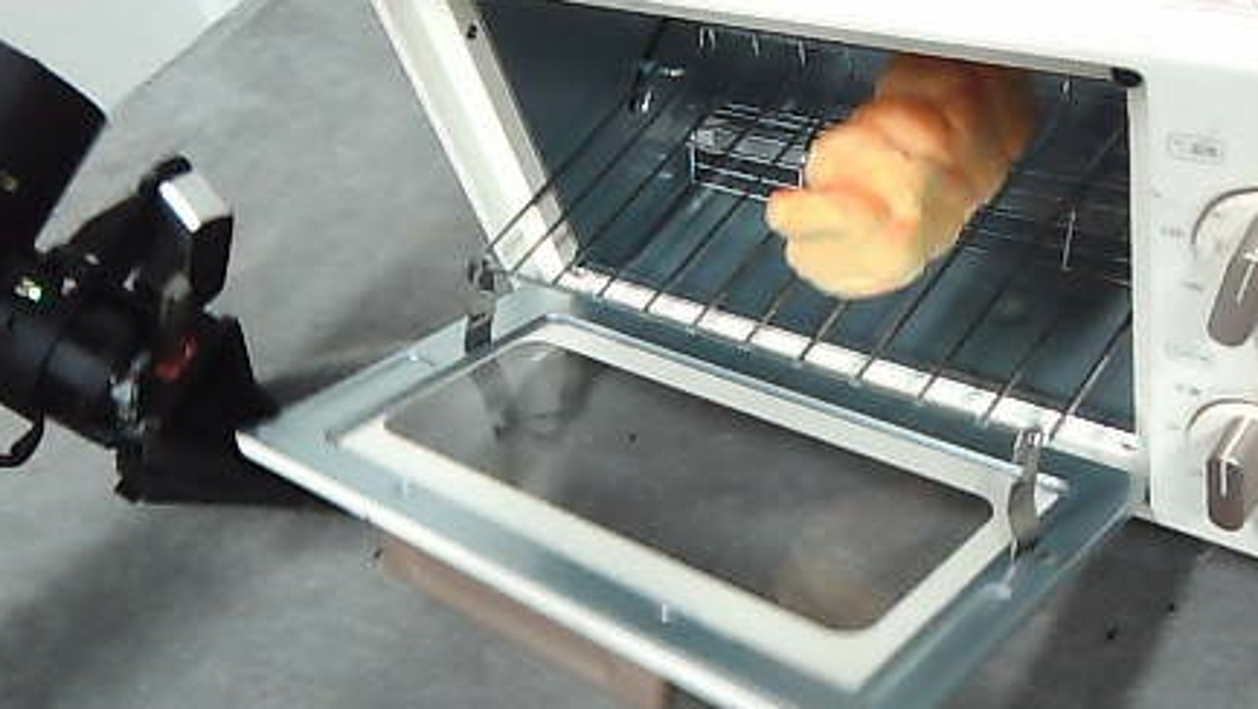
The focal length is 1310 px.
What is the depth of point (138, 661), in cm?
57.6
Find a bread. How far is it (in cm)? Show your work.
Pixel: (899, 175)
Edge pixels: (850, 116), (963, 225)
Size in the image = sqrt((963 - 850)**2 + (225 - 116)**2) = 157 px
Actual size ~ 5.3 cm
Depth = focal length * actual size / size in the image = 1310 * 5.3 / 157 = 44.2 cm
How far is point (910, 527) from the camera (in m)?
0.49
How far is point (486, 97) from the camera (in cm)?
50.8
